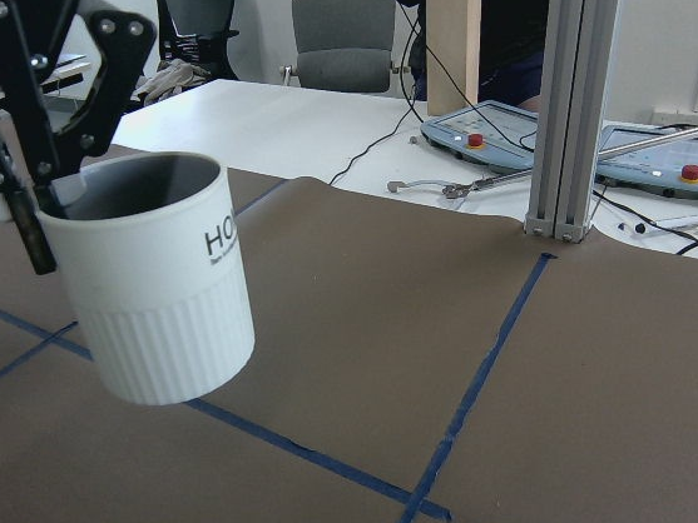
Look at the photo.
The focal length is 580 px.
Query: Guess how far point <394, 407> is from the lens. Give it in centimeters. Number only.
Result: 47.4
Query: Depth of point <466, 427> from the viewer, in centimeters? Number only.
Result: 45.2
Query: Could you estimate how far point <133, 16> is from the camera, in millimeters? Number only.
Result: 250
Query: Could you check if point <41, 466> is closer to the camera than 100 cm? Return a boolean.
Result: True
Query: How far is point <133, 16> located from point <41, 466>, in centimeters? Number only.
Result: 36.3
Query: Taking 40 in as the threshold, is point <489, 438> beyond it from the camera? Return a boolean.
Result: False
